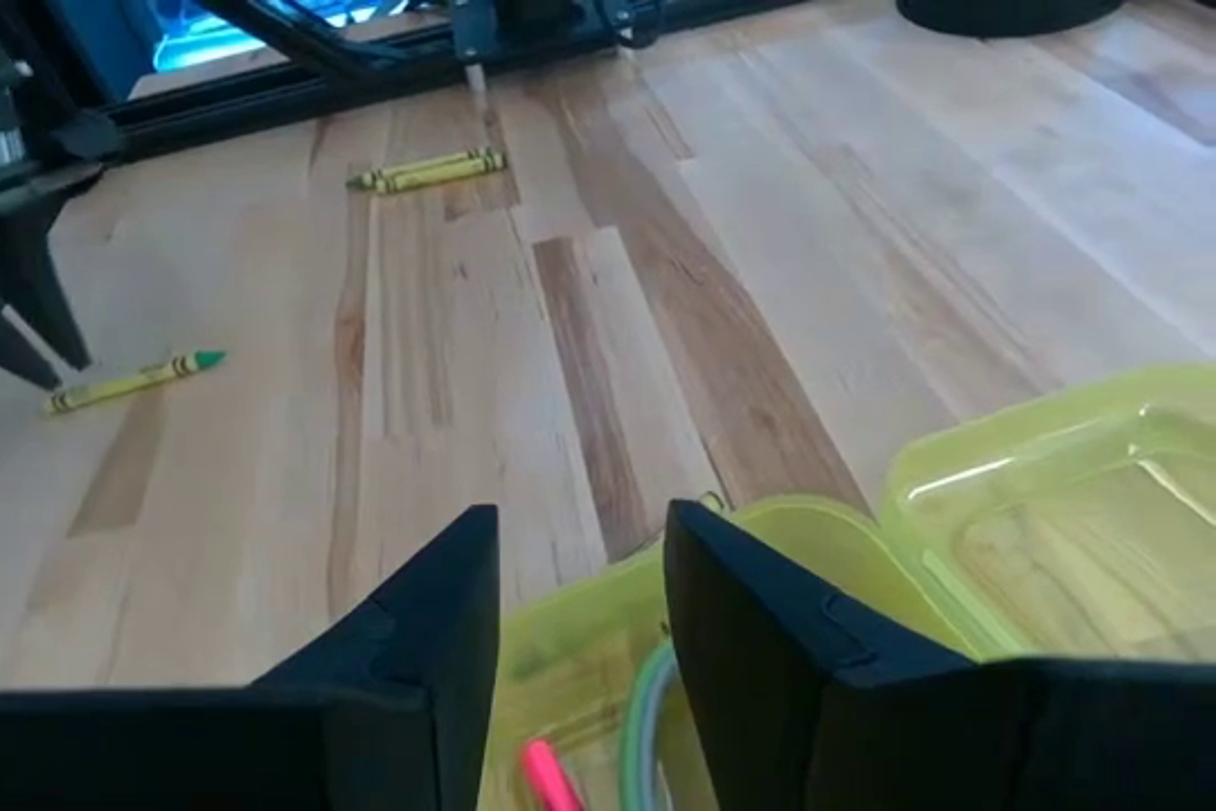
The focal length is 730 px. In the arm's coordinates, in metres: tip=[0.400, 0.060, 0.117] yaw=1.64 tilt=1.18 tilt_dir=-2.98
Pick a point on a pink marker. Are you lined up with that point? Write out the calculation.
Pink marker: pixel (552, 778)
Spot straight below the gripper: (650, 796)
Gap right in the picture ≈ -0.026 m
Gap up in the picture ≈ 0.006 m
Picture right, in the arm's axes = (cos(yaw), sin(yaw)) = (cos(1.64), sin(1.64)) = (-0.069, 0.998)
Picture up, in the arm's axes = (-sin(yaw), cos(yaw)) = (-0.998, -0.069)
Move = gap right · picture right + gap up · picture up = -0.026 · (-0.069, 0.998) + 0.006 · (-0.998, -0.069) = (-0.004, -0.026) m
Goal = tip + move = (0.400, 0.060) + (-0.004, -0.026) = (0.396, 0.034) m
Distance to move = √((-0.004)² + (-0.026)²) = 0.026 m
Lined up (within 0.02 m)? 0.026 ≥ 0.02, so no
